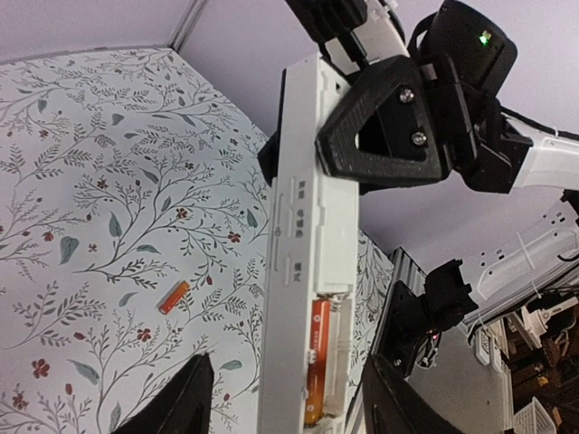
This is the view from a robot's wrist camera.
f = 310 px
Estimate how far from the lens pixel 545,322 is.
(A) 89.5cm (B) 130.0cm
A
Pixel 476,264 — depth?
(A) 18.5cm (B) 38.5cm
B
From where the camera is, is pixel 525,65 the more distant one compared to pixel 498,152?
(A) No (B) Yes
B
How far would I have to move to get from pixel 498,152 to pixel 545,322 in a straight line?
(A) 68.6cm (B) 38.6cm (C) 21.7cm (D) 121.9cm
D
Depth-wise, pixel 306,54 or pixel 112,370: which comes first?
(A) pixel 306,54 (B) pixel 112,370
B
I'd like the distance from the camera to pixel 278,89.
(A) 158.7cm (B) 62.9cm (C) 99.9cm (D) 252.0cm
B
